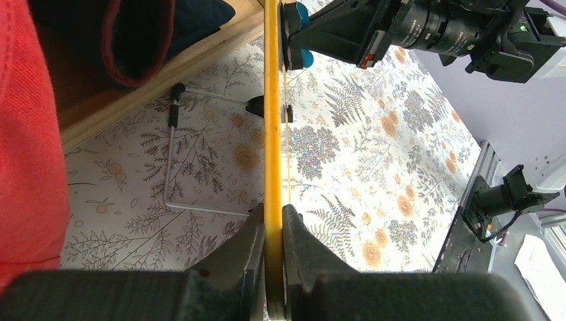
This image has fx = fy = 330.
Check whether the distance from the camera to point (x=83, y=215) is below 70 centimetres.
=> Yep.
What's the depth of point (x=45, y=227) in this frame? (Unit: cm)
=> 15.7 centimetres.
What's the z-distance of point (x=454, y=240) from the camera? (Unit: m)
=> 0.645 metres.
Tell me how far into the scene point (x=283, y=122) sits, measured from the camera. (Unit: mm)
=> 482 millimetres.
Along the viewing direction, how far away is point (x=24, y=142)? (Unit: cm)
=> 9.1 centimetres.
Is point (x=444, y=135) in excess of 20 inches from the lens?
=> Yep.
